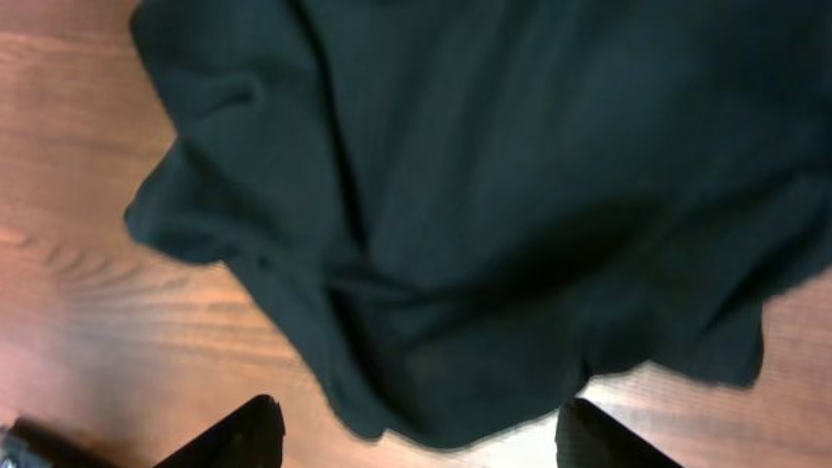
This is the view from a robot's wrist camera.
What is the garment at pixel (512, 190)'s position relative to the fingertips, in the tool frame? Round it. -> 5 cm right, 0 cm up, 15 cm forward
